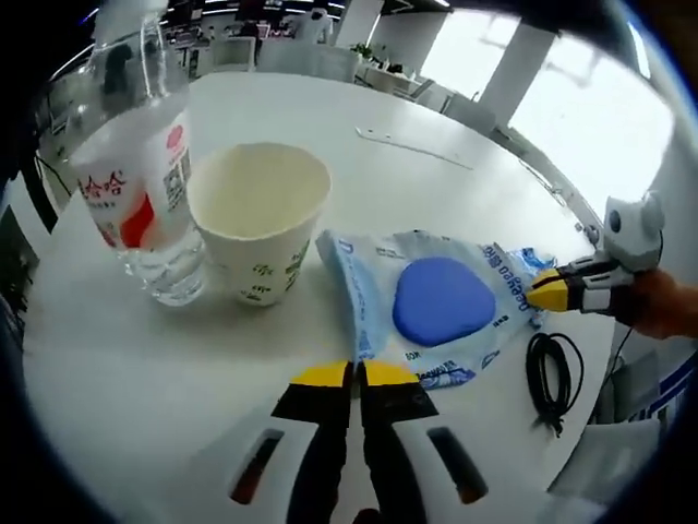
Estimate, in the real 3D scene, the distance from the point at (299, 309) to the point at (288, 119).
~33.5 cm
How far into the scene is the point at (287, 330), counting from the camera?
~13.6 cm
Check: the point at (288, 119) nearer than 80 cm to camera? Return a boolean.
true
